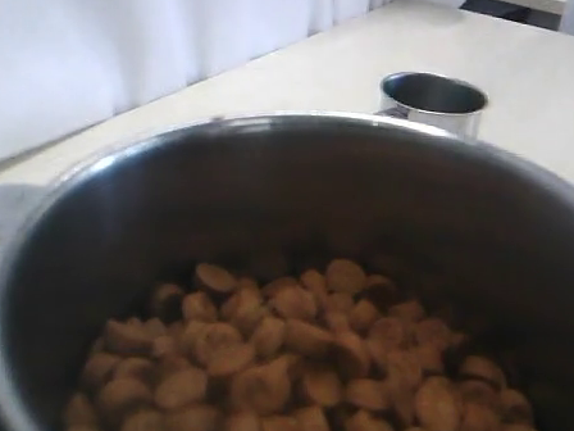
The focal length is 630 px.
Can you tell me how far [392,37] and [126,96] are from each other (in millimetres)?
398

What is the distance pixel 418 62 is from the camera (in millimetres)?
744

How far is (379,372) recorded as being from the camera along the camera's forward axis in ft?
0.29

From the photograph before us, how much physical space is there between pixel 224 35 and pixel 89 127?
18.6cm

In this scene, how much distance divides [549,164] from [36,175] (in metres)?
0.42

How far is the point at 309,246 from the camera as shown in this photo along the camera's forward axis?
0.414 ft

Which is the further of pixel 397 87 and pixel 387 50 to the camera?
pixel 387 50

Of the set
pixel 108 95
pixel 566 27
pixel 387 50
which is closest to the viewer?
pixel 108 95

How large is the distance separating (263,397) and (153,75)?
0.53m

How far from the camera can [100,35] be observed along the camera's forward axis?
517mm

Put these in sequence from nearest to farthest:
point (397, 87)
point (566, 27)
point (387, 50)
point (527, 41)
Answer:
point (397, 87) < point (387, 50) < point (527, 41) < point (566, 27)

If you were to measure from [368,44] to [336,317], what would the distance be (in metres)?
0.72

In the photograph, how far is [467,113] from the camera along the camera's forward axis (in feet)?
1.52

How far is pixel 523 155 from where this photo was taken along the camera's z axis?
553mm

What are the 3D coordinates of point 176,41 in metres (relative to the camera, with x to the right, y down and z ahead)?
(-0.102, -0.160, 0.592)

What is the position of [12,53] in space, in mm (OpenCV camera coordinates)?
(-189, -112, 454)

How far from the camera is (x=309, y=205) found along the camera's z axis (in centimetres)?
12.4

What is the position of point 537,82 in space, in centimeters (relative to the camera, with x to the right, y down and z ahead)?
(29.1, -15.4, 71.8)

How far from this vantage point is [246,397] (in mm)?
82

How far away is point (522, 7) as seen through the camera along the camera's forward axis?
3.515ft

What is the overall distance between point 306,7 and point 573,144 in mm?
353

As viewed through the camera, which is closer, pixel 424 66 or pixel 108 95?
pixel 108 95
